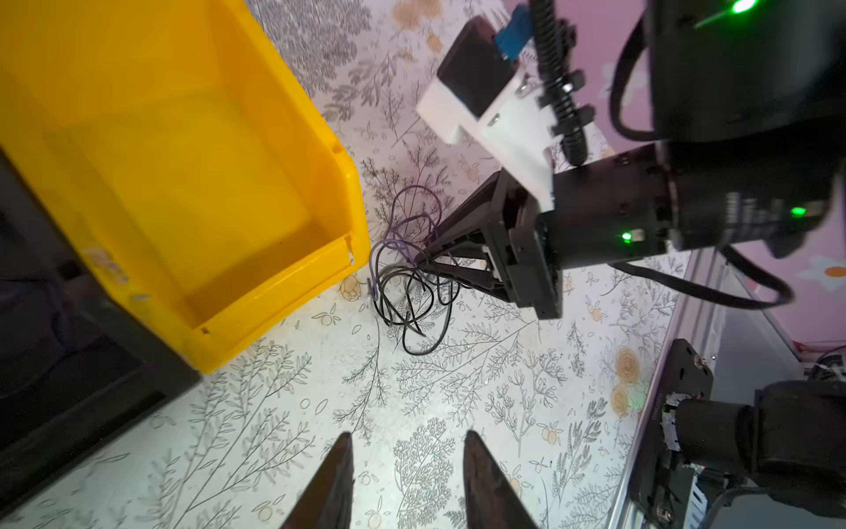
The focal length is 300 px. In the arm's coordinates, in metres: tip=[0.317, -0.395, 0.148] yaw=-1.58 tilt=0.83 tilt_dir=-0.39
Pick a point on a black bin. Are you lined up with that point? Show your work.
Black bin: at (68, 389)
Going straight down, the gripper lands at: (345, 402)
Error right in the image ~ -0.149 m
Error up in the image ~ 0.013 m
Image right, in the arm's axes = (cos(yaw), sin(yaw)) = (cos(-1.58), sin(-1.58)) = (-0.009, -1.000)
Image up, in the arm's axes = (-sin(yaw), cos(yaw)) = (1.000, -0.009)
Move = error right * image right + error up * image up = -0.149 * (-0.009, -1.000) + 0.013 * (1.000, -0.009) = (0.014, 0.149) m
Goal = tip + move = (0.317, -0.395) + (0.014, 0.149) = (0.331, -0.246) m
Distance to move = sqrt(0.014**2 + 0.149**2) = 0.150 m
Lined up (within 0.02 m)? 0.150 >= 0.02, so no
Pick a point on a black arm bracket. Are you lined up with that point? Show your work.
Black arm bracket: at (682, 380)
Going straight down, the gripper lands at: (345, 402)
Error right in the image ~ 0.386 m
Error up in the image ~ 0.007 m
Image right, in the arm's axes = (cos(yaw), sin(yaw)) = (cos(-1.58), sin(-1.58)) = (-0.009, -1.000)
Image up, in the arm's axes = (-sin(yaw), cos(yaw)) = (1.000, -0.009)
Move = error right * image right + error up * image up = 0.386 * (-0.009, -1.000) + 0.007 * (1.000, -0.009) = (0.004, -0.386) m
Goal = tip + move = (0.317, -0.395) + (0.004, -0.386) = (0.321, -0.781) m
Distance to move = sqrt(0.004**2 + (-0.386)**2) = 0.386 m
Lined up (within 0.02 m)? 0.386 >= 0.02, so no
